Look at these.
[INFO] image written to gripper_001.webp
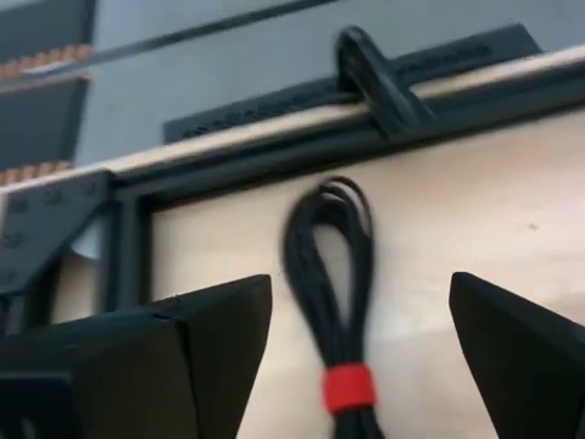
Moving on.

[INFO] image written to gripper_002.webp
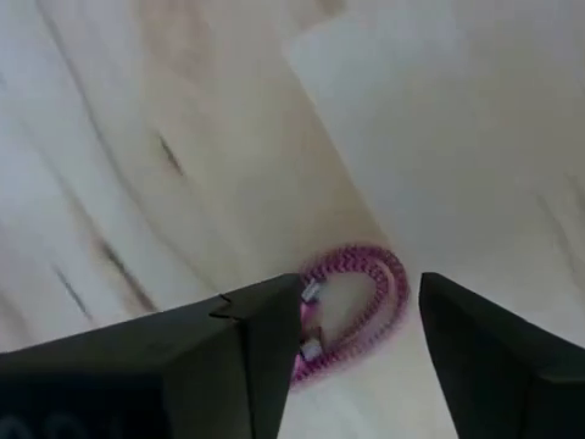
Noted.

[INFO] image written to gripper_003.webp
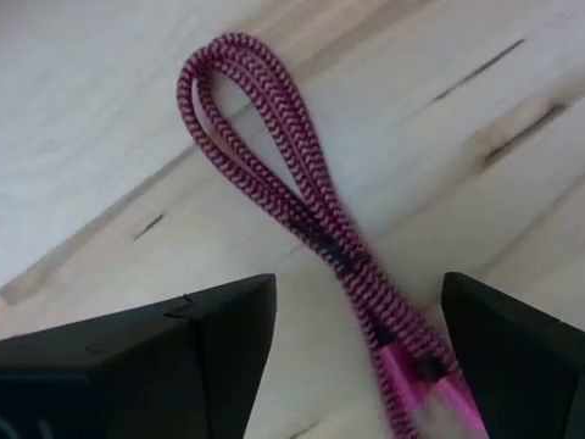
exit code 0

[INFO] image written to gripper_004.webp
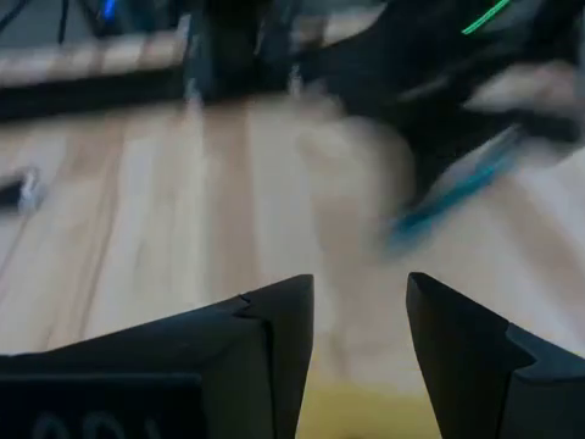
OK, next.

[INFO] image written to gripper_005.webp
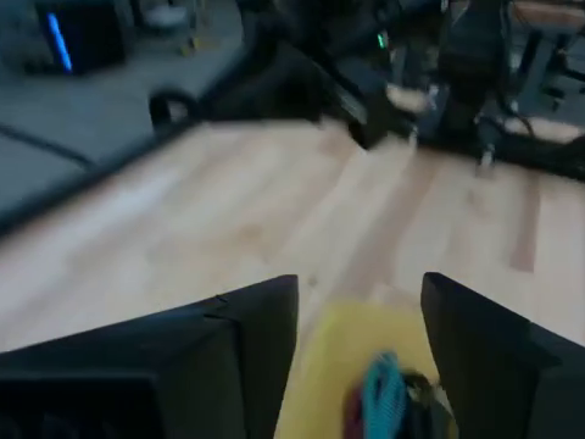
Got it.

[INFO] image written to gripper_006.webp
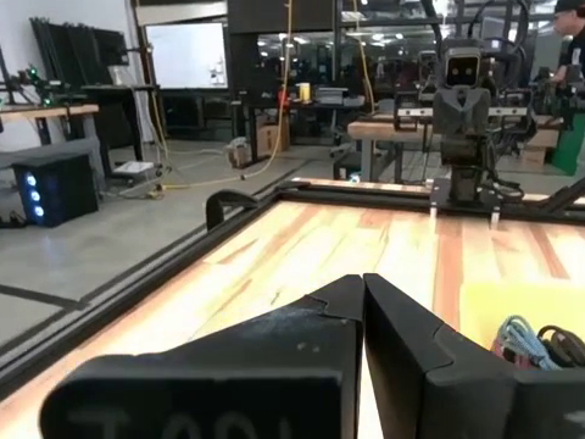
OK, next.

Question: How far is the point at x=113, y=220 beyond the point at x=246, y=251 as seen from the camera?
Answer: 274.7 cm

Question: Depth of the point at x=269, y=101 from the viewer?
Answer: 494.8 cm

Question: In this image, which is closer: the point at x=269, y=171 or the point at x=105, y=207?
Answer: The point at x=105, y=207

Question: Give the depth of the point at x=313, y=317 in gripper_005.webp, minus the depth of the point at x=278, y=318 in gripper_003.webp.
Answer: 22.2 cm

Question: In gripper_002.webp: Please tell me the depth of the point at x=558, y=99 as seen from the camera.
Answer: 9.6 cm

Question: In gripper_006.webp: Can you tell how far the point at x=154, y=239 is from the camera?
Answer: 290.1 cm

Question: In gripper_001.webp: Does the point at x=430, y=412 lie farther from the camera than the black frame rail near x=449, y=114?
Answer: No

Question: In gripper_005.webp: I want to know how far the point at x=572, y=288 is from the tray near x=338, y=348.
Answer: 25.2 cm

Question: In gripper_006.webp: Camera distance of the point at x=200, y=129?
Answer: 578.1 cm

